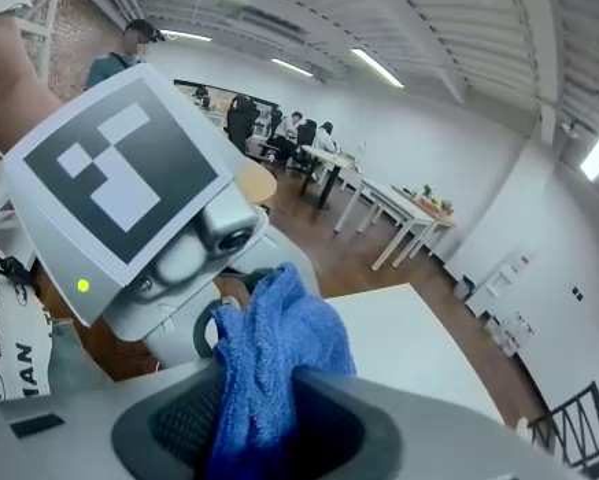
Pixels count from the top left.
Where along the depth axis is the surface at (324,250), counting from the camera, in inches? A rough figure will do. 93 inches
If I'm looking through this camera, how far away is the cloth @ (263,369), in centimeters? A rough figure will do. 6 centimeters
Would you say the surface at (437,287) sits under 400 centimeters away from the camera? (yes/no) Yes
